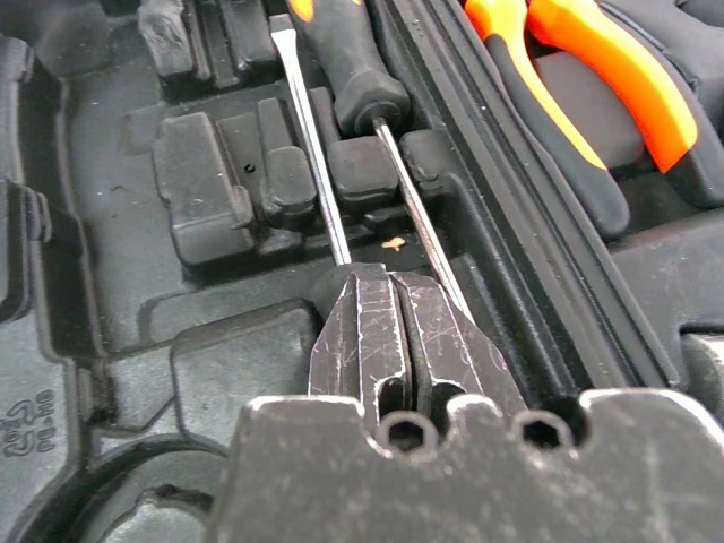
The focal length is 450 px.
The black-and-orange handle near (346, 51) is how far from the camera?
Around 14.7 centimeters

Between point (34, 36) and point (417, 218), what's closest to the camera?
Point (417, 218)

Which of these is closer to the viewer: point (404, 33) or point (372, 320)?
Point (372, 320)

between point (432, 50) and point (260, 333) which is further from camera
Point (432, 50)

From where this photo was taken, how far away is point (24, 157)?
Around 13.3 centimeters

